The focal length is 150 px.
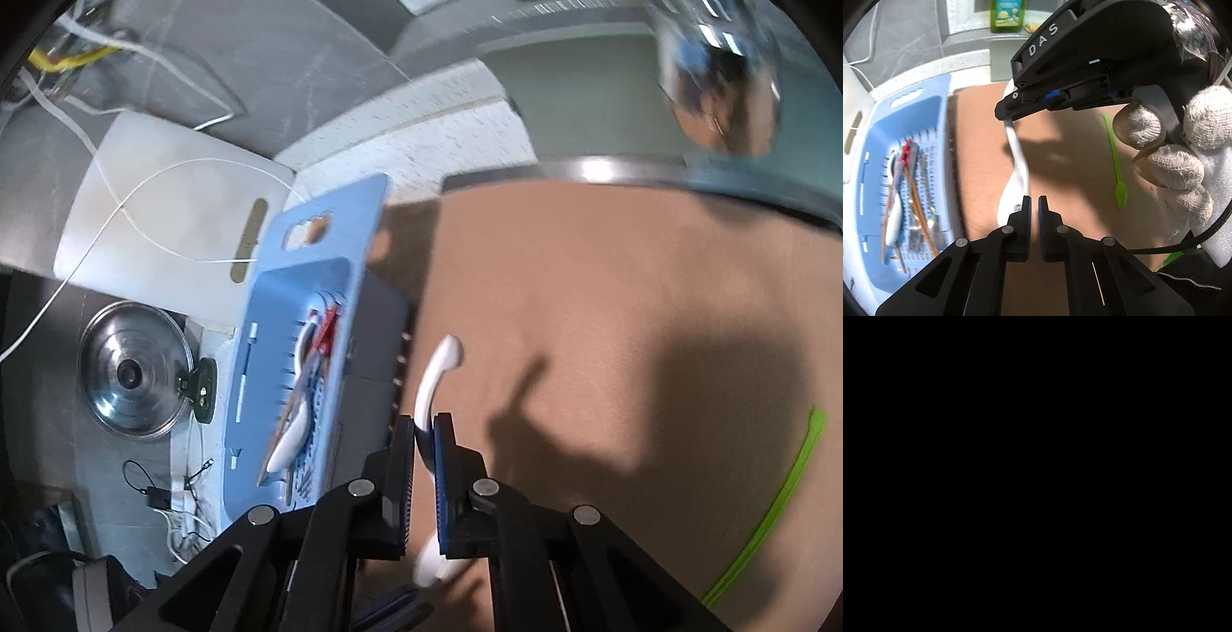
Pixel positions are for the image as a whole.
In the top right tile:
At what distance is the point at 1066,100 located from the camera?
0.405 ft

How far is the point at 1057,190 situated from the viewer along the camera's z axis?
6.83 inches

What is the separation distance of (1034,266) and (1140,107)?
0.564ft

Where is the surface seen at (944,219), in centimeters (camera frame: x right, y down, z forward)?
(-7.0, 4.5, 9.4)

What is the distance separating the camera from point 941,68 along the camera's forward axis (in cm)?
28.7

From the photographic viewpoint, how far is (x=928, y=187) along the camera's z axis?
0.558 feet

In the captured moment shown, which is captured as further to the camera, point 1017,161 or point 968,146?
point 968,146

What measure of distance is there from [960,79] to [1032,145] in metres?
0.26

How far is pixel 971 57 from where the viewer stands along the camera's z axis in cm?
29.6

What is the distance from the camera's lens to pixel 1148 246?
0.491 ft

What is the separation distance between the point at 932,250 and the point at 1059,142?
0.23 m

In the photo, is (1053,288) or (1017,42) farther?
(1017,42)

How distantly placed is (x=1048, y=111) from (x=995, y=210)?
0.16 m

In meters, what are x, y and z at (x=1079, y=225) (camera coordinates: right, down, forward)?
(0.052, 0.075, 0.158)

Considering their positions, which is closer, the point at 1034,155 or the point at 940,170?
the point at 940,170

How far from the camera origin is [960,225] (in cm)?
14.5

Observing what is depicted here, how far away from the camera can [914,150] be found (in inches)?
7.30
